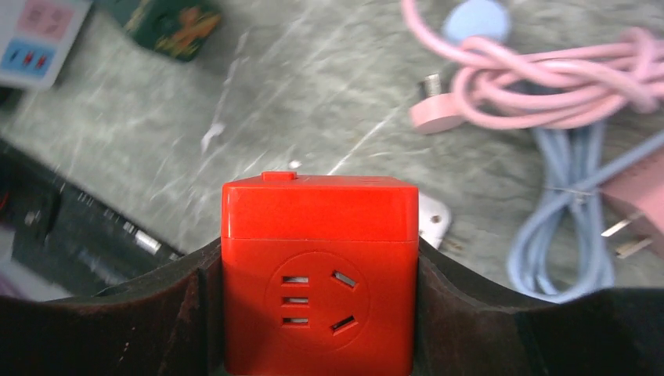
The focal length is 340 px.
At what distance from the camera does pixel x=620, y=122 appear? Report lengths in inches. About 8.6 in from the camera.
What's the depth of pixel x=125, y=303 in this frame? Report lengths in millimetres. 57 mm or so.
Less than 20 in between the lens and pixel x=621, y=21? Yes.
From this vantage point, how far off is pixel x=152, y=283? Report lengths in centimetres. 7.9 cm, roughly.
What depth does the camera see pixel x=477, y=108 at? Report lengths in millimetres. Pixel x=477, y=108 sits about 203 mm away.
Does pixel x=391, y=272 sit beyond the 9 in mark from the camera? No.
